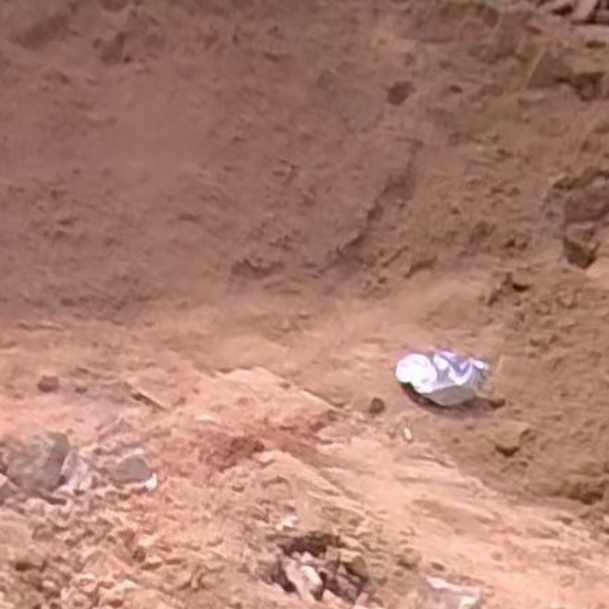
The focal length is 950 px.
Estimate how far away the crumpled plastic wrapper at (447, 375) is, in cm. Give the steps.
Opposite edges: (395, 365), (482, 387)
Real size ~ 17.0 cm
Apparent size = sqrt((482 - 395)**2 + (387 - 365)**2) = 90 px
Depth = focal length * real size / apparent size = 950 * 17.0 / 90 = 179.4 cm
